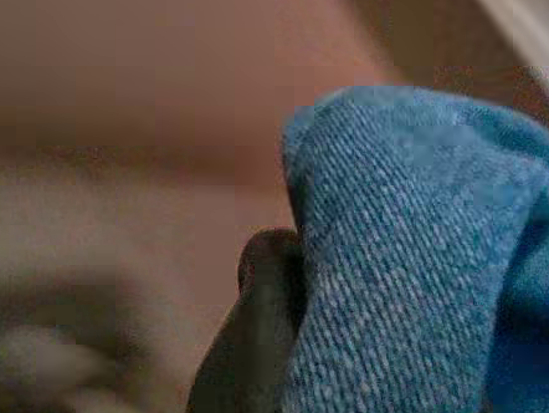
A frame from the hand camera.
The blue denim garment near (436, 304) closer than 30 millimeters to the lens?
no
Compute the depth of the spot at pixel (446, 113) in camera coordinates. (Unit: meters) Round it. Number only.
0.08
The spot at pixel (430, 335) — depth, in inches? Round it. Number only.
2
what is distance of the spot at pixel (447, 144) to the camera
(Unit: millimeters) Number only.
72
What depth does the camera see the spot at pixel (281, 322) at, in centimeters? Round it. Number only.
6
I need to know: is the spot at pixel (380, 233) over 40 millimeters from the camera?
yes
